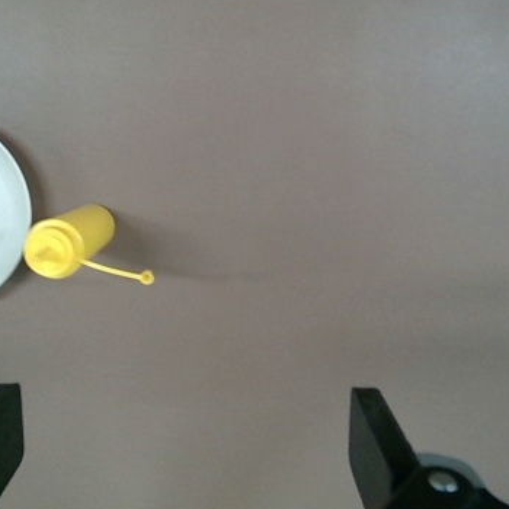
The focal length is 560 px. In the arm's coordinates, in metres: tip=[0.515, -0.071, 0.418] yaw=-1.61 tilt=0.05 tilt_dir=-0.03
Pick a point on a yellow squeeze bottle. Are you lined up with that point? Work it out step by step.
Yellow squeeze bottle: pixel (60, 243)
Spot straight below the gripper: (213, 226)
Error right in the picture ≈ -0.116 m
Error up in the picture ≈ 0.007 m (as if seen from straight overhead; perspective puts the point's pixel below the landing spot)
Picture right, in the arm's axes = (cos(yaw), sin(yaw)) = (cos(-1.61), sin(-1.61)) = (-0.039, -0.999)
Picture up, in the arm's axes = (-sin(yaw), cos(yaw)) = (0.999, -0.039)
Move = error right × picture right + error up × picture up = -0.116 × (-0.039, -0.999) + 0.007 × (0.999, -0.039) = (0.012, 0.116) m
Goal = tip + move = (0.515, -0.071) + (0.012, 0.116) = (0.527, 0.045) m
Distance to move = √(0.012² + 0.116²) = 0.117 m
Lined up (within 0.02 m)? 0.117 ≥ 0.02, so no
